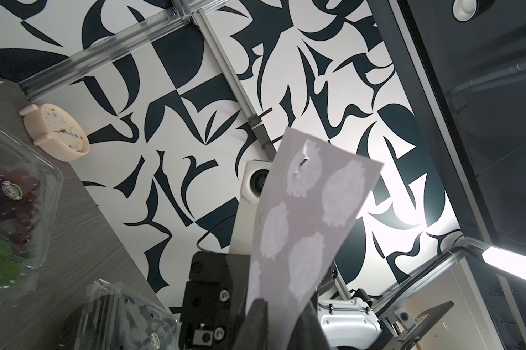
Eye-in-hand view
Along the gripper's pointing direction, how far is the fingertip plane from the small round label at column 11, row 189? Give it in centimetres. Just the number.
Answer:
20.2
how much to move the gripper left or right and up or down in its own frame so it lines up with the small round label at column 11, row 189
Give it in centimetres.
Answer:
33.8 to the left and 6.1 down
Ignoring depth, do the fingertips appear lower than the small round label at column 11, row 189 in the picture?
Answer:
yes
